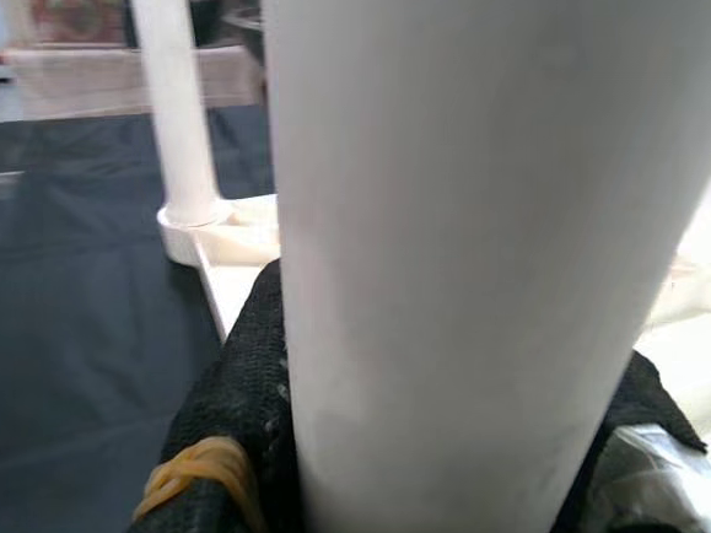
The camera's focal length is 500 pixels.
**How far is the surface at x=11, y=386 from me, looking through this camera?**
The depth is 11.3 inches.

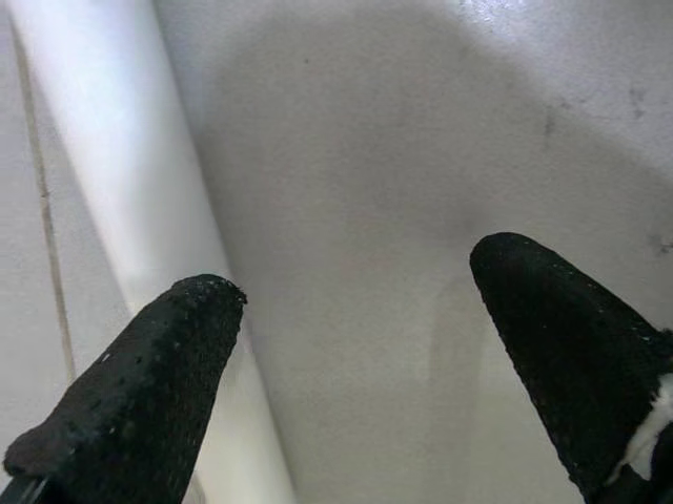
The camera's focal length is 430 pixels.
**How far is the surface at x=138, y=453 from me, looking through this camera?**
The depth is 2.3 inches.

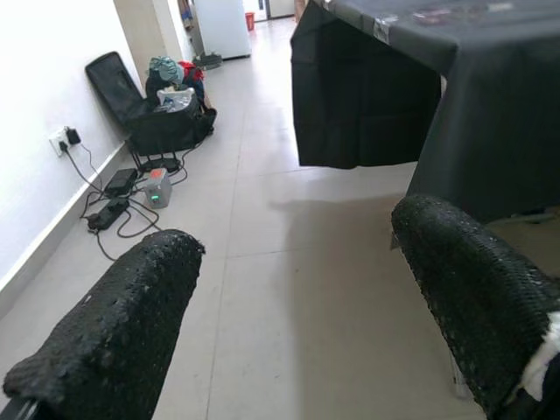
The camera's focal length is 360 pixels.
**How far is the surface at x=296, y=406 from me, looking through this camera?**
The depth is 31.4 inches.

